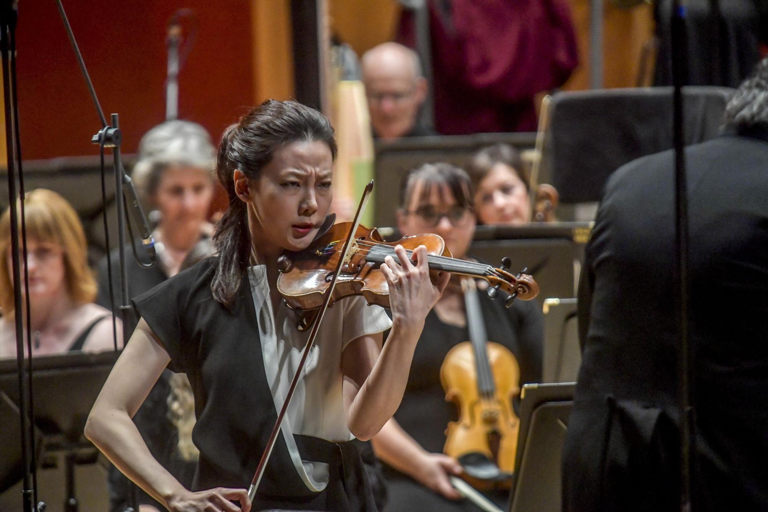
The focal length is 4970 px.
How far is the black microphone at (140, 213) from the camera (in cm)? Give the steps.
Opposite edges: (124, 171), (146, 267)
Physical size across the view ≈ 18.8 cm
Size in pixels = sqrt((146 - 124)^2 + (267 - 171)^2) = 98 px
Distance from the camera = focal length * physical size / size in pixels = 4970 * 18.8 / 98 = 953.4 cm
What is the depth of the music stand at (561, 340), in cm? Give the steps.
Opposite edges: (561, 298), (561, 381)
Physical size across the view ≈ 16.3 cm
Size in pixels = 381 - 298 = 83 px
Distance from the camera = focal length * physical size / size in pixels = 4970 * 16.3 / 83 = 976.0 cm
